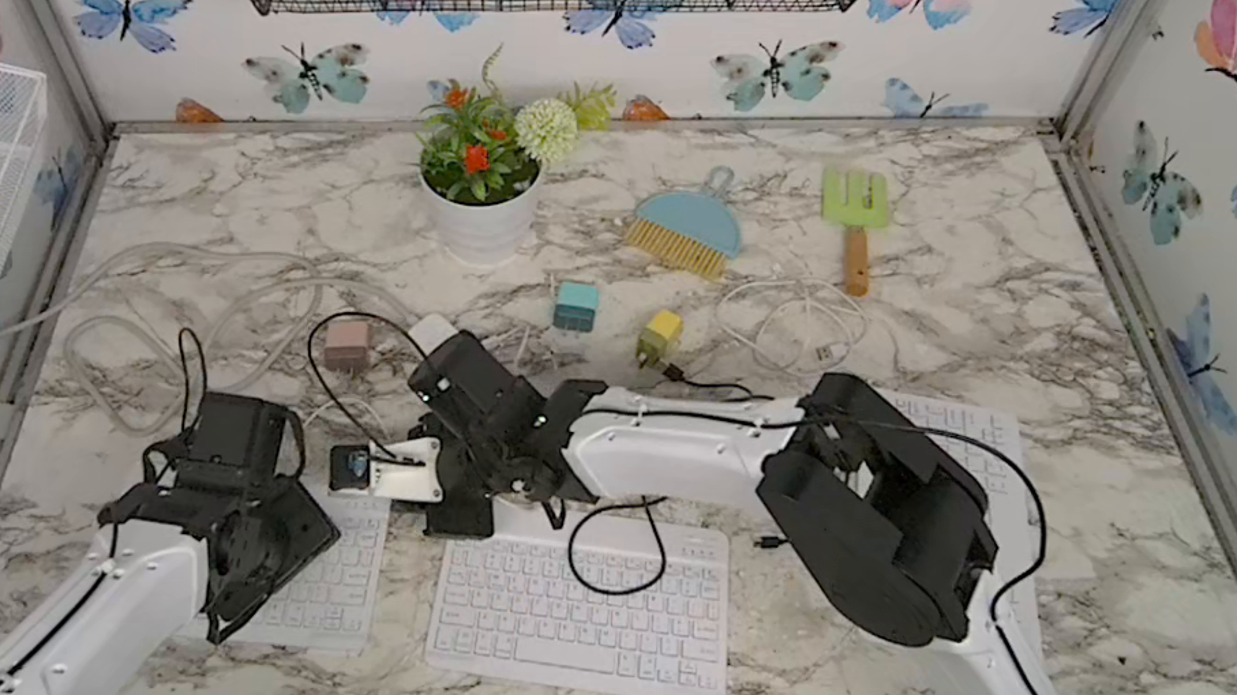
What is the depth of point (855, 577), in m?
0.544
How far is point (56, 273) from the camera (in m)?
1.162
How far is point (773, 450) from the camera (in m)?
0.570
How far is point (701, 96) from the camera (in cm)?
124.8
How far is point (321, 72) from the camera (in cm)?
122.3
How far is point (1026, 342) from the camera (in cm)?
104.9
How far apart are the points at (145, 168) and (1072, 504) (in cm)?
103.4
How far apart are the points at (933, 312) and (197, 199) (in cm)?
81.3
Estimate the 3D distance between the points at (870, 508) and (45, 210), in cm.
98.7
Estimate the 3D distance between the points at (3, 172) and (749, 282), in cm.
71.3
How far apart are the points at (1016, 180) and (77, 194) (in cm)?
110.7
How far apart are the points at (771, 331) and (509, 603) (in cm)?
38.2
